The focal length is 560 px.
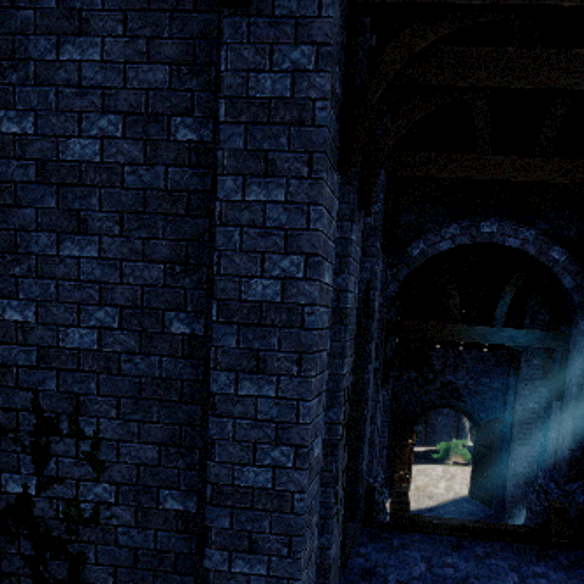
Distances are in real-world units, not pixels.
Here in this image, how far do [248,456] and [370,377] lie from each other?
603 centimetres

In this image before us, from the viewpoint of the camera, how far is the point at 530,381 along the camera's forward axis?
1782 cm

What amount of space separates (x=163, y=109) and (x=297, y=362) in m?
2.32

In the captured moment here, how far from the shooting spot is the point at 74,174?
5.15 m

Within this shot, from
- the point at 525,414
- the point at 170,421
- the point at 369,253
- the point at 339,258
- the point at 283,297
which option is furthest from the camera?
the point at 525,414

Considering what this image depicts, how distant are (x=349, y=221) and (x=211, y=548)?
11.8 feet

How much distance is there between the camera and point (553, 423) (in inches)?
523

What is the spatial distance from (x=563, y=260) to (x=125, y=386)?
10434mm

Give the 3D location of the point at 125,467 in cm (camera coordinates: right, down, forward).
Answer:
(-146, 157, 496)

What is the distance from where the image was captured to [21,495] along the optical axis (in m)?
5.17

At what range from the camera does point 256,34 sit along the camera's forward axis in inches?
179

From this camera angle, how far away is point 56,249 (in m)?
5.17

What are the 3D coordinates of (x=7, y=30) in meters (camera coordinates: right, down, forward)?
(-2.26, -2.04, 5.32)

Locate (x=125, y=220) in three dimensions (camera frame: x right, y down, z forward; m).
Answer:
(-1.35, -0.55, 5.04)

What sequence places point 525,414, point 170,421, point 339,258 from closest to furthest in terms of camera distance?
point 170,421, point 339,258, point 525,414

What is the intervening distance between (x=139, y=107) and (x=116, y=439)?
109 inches

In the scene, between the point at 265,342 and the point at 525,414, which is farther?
the point at 525,414

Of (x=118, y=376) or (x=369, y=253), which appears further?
(x=369, y=253)

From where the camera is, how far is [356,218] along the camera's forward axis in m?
6.55

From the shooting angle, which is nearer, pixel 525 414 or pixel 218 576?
pixel 218 576

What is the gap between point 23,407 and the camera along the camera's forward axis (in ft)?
17.0

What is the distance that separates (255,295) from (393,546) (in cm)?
692

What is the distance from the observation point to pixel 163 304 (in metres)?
4.94
